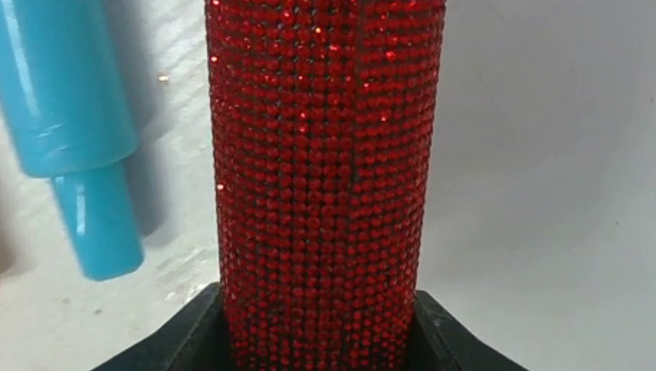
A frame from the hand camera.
Can you tell how much farther the camera is from the spot at pixel (x=488, y=120) than from the spot at pixel (x=276, y=130)? -> 9.0 centimeters
Quick check: how far is the spot at pixel (x=488, y=120) from the spot at pixel (x=294, y=305)? -> 10.1 centimeters
Give me the range from the camera to the spot at pixel (x=387, y=258). -> 10.3 centimeters
Give the depth of the spot at pixel (x=499, y=20) relative to the camera. -> 17.4 centimeters
Please compare the spot at pixel (x=394, y=197) and the spot at pixel (x=137, y=125) and say which is nearer to the camera. -> the spot at pixel (x=394, y=197)
How much distance separates the camera from the spot at pixel (x=294, y=305)? -> 10.4 centimeters
